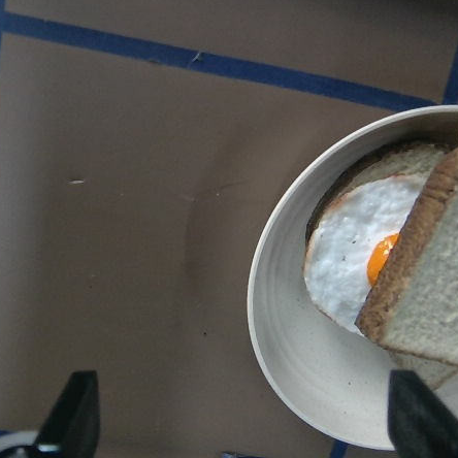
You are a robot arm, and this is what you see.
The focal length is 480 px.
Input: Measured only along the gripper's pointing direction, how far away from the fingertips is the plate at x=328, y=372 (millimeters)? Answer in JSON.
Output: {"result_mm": 121}
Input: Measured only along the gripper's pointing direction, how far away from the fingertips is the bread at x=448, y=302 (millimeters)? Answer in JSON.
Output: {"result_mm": 79}
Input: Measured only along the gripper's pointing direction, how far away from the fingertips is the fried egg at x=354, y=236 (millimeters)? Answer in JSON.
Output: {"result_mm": 91}
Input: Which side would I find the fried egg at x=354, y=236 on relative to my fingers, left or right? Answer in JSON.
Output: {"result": "right"}
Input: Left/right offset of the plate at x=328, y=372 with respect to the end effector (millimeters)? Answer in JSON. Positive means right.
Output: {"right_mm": 62}
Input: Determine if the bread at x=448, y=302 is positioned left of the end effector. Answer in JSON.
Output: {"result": false}
